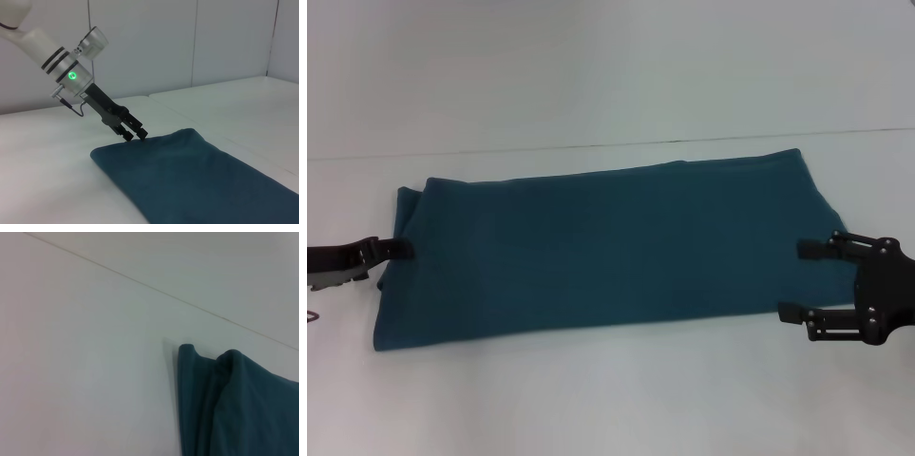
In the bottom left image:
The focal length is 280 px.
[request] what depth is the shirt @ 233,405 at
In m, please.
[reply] ~0.254 m.
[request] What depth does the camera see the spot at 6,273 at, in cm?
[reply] ~23.7 cm.
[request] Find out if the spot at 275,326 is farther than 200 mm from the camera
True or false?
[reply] True.
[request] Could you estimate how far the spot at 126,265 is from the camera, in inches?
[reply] ~12.6 in.
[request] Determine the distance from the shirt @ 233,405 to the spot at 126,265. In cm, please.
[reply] ~18.7 cm.
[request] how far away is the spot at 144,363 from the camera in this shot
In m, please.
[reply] ~0.250 m.
